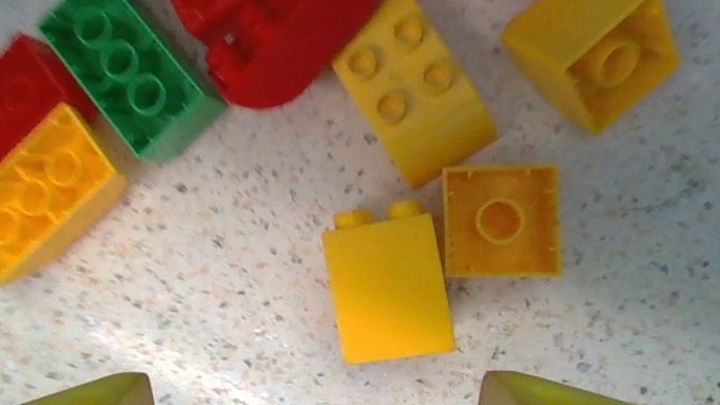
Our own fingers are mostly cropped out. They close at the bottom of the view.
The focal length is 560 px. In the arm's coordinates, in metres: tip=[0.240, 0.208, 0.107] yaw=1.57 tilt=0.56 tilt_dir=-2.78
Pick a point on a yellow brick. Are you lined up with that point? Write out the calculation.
Yellow brick: pixel (390, 281)
Where the gripper would land: (366, 331)
Offset right in the image ≈ 0.007 m
Offset up in the image ≈ 0.014 m
Image right, in the arm's axes = (cos(yaw), sin(yaw)) = (cos(1.57), sin(1.57)) = (0.001, 1.000)
Image up, in the arm's axes = (-sin(yaw), cos(yaw)) = (-1.000, 0.001)
Move = offset right × image right + offset up × image up = 0.007 × (0.001, 1.000) + 0.014 × (-1.000, 0.001) = (-0.014, 0.007) m
New position = tip + move = (0.240, 0.208) + (-0.014, 0.007) = (0.226, 0.215) m
Distance to move = √((-0.014)² + 0.007²) = 0.016 m
Lined up (within 0.02 m)? 0.016 < 0.02, so yes
